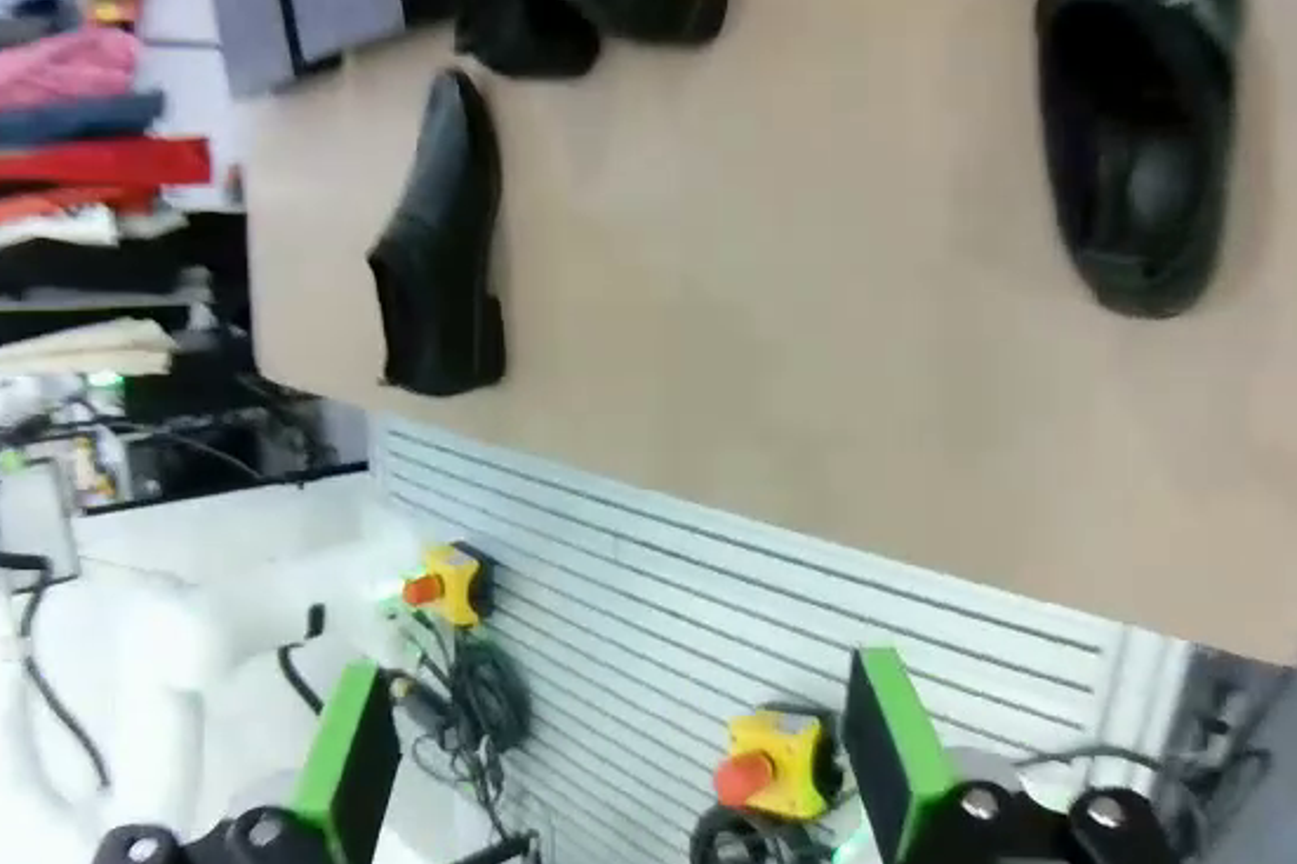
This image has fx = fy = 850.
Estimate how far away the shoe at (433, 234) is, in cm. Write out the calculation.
Physical size ≈ 9.1 cm
Edge pixels: (381, 235), (492, 233)
Apparent size = √((492 − 381)² + (235 − 233)²) = 111 px
Distance = focal length × physical size ÷ apparent size = 850 × 9.1 ÷ 111 = 69.7 cm
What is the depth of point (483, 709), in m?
1.03
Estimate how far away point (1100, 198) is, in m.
0.31
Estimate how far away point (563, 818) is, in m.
1.00
